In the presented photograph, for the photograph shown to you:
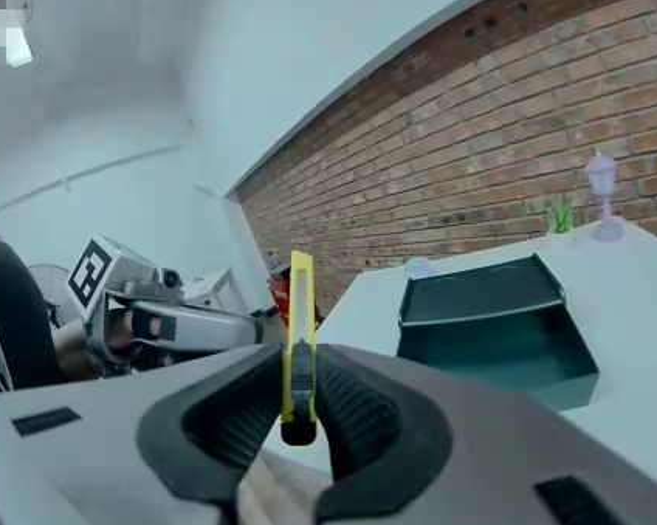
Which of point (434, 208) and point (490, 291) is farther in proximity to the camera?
point (434, 208)

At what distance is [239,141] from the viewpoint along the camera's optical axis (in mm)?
1389

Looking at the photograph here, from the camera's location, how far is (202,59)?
1.24 metres

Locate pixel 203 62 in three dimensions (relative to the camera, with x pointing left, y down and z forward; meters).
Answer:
(0.950, -1.518, 1.243)

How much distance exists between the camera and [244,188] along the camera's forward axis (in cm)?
194.4

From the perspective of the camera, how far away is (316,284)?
1.79m

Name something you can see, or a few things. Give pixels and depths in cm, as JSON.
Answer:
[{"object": "yellow utility knife", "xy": [299, 313], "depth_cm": 11.9}]

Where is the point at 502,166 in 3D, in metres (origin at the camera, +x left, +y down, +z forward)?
(-0.567, -0.283, 0.624)

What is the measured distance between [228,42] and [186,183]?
133.2 cm

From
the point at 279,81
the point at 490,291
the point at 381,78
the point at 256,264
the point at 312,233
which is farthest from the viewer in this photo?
the point at 256,264

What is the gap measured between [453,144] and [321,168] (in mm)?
695

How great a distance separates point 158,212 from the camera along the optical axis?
5.736 ft

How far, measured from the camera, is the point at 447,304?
0.36 meters

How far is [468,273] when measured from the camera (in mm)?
404

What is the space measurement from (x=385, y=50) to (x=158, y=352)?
91.2 centimetres

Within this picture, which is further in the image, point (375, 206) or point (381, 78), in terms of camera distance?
point (375, 206)

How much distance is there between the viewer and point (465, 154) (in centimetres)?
69.0

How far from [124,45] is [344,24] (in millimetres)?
2179
